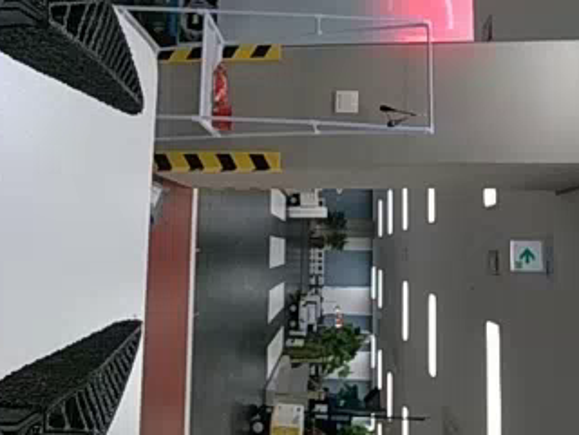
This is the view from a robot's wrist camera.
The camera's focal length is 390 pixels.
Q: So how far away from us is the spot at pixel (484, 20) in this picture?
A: Depth: 164.8 in.
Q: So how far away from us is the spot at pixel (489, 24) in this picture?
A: Depth: 159.2 in.
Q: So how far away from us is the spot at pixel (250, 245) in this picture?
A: Depth: 206.3 in.
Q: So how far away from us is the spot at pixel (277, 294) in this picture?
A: Depth: 301.5 in.
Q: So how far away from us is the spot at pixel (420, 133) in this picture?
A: Depth: 81.3 in.
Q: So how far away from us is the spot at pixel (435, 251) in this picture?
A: Depth: 241.9 in.
